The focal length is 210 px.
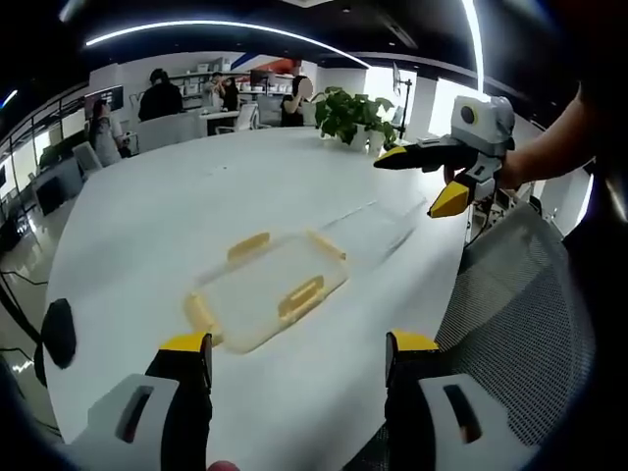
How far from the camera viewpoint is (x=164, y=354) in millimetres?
68

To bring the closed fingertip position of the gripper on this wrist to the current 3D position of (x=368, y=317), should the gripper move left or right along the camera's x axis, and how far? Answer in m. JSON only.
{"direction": "right", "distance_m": 0.066}

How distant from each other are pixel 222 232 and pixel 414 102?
6335mm

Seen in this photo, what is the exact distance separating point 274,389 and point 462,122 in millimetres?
359

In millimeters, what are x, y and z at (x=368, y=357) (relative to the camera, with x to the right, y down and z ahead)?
(56, 116, 172)

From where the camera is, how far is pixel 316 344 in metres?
0.181

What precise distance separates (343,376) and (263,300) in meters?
0.115

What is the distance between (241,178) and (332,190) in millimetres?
224

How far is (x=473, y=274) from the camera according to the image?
0.307m

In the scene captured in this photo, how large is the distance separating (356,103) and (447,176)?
0.690 meters

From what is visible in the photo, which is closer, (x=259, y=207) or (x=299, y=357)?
(x=299, y=357)

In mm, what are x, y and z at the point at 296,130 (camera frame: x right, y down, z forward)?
(-91, -704, 1231)

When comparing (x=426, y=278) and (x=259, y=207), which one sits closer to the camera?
(x=426, y=278)

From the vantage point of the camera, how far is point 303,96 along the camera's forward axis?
1.692 m

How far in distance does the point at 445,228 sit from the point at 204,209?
1.681ft

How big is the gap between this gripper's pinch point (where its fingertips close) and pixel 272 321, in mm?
87

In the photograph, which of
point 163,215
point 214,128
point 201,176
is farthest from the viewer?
point 214,128

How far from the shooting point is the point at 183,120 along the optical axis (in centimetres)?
104.0

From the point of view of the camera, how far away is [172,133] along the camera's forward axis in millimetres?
1023

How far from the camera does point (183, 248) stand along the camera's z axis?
0.857 ft

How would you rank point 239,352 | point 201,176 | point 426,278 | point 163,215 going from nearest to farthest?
point 239,352 < point 426,278 < point 163,215 < point 201,176

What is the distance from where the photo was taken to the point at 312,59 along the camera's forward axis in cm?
513.1

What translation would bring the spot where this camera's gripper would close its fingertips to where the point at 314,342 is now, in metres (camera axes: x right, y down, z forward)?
(0.006, 0.051, 0.058)

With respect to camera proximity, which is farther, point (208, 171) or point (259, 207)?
point (208, 171)

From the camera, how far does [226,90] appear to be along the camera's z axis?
3765mm

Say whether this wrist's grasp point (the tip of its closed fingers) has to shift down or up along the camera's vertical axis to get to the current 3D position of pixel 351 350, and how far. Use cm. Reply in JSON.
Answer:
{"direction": "down", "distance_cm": 5.9}

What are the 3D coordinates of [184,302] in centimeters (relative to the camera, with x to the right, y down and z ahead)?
(-14.1, 7.3, 19.4)
